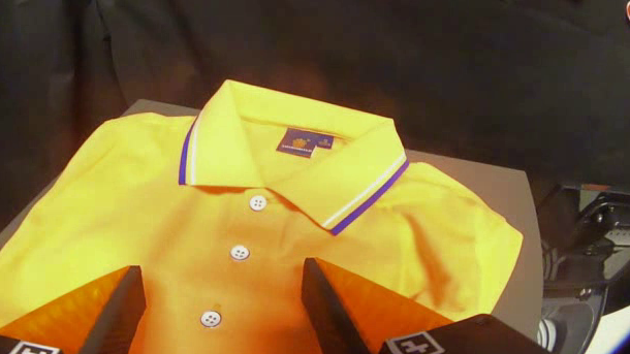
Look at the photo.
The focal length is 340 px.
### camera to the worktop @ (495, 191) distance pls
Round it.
28 centimeters

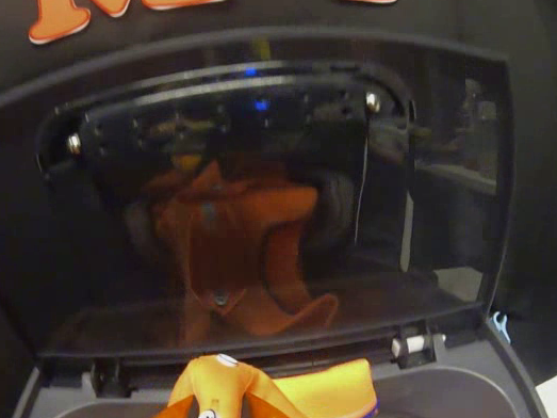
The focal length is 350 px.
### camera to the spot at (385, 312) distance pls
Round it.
22 centimeters

